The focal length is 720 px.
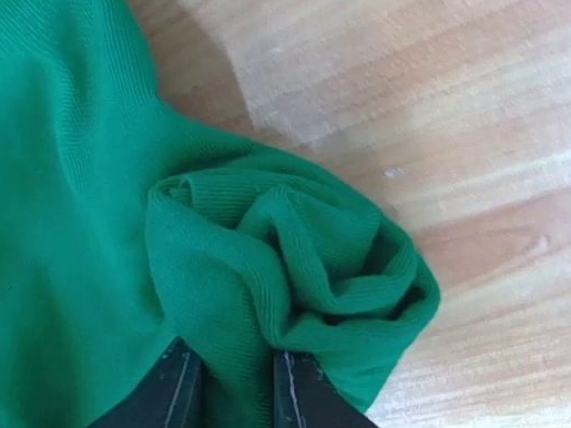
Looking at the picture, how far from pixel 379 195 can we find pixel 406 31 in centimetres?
3.3

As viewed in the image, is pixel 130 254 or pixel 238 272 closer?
pixel 238 272

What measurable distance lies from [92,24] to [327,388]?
0.287ft

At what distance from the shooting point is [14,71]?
0.152 meters

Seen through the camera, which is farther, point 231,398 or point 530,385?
point 530,385

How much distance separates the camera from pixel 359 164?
151 millimetres

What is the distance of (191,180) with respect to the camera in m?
0.136

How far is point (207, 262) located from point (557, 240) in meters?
0.070

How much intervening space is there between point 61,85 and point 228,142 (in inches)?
1.46

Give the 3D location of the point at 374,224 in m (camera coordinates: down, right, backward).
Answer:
(0.002, 0.017, -0.143)

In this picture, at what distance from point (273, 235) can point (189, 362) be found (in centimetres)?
3.0

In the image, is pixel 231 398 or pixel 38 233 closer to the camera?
pixel 231 398

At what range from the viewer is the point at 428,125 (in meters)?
0.146

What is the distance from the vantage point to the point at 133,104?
144mm

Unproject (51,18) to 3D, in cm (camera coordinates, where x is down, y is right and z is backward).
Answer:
(-4.0, -4.8, -14.7)

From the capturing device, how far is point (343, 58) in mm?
146

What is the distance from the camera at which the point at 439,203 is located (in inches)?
5.88

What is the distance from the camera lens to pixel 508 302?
152mm

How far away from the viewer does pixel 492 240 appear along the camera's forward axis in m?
0.149

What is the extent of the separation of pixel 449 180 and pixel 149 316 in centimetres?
7.0

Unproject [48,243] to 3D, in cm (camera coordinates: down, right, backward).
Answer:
(0.7, -5.5, -16.3)
